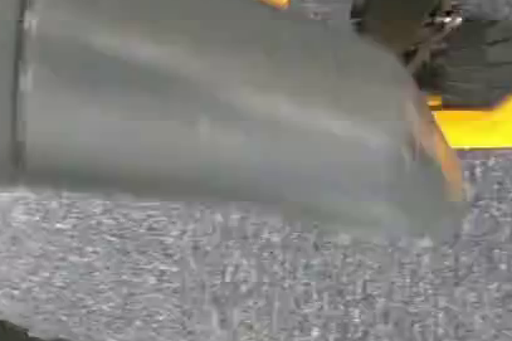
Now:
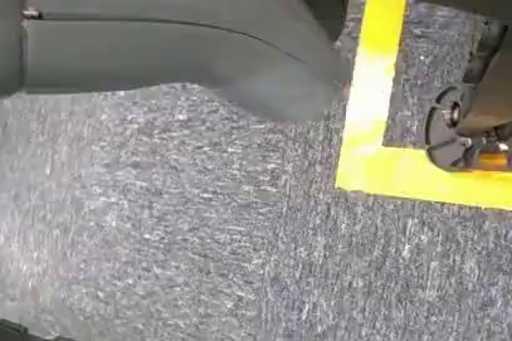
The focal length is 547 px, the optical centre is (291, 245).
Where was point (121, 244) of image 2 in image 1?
[32, 238]
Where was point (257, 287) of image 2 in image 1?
[178, 258]
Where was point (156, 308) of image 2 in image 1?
[78, 297]
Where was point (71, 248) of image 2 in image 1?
out of view
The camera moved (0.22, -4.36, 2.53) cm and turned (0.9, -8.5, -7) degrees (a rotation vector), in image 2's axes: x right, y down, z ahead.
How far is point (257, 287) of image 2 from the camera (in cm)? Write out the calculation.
In image 1: (178, 258)
Lens distortion: small
Without the rotation = (178, 258) rotated by (-0.9, 8.5, 7) degrees = (259, 258)
Shift in y = 258 - 287 = -29 px
Pixels from centre = 258 - 245 = 13 px
Depth = (focal length * move down - pixels from centre * move ahead) / shift = (547 * (-4.36) - 13 * 2.53) / (-29) = (-2384.92 - 32.89) / (-29) = -2417.81 / (-29) = 83.4 cm
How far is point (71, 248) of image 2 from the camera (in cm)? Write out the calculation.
In image 1: out of view, so can't triangulate
Depth: about 111.2 cm
